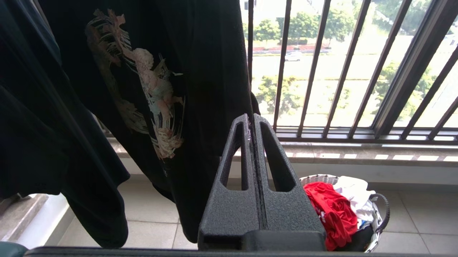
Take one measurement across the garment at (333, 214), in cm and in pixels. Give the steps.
Actual span ≈ 24.1 cm
Opposite edges: (322, 182), (345, 244)
Apparent span = √((345 - 322)² + (244 - 182)²) = 66 px
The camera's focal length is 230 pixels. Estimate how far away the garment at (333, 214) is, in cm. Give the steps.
Depth = focal length · actual span / apparent span = 230 · 24.1 / 66 = 84.0 cm
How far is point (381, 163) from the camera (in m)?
1.100
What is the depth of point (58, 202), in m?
1.184
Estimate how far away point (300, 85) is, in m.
1.004
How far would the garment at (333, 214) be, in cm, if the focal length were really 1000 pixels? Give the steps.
Depth = focal length · actual span / apparent span = 1000 · 24.1 / 66 = 365.2 cm
